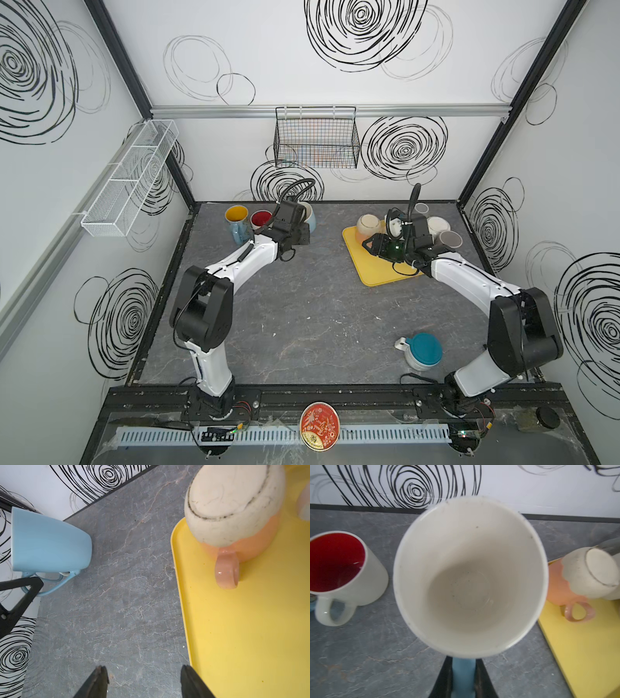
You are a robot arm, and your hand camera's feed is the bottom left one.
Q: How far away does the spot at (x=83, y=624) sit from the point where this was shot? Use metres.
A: 0.384 metres from the camera.
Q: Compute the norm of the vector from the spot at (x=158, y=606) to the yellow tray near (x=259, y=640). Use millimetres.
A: Around 146 millimetres, point to point.
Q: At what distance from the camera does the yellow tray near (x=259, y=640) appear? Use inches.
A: The depth is 7.2 inches.
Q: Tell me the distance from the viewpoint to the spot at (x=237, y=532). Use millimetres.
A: Looks like 144 millimetres.
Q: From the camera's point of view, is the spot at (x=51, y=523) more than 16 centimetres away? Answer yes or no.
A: yes
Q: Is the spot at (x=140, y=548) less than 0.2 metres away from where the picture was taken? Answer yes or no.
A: no
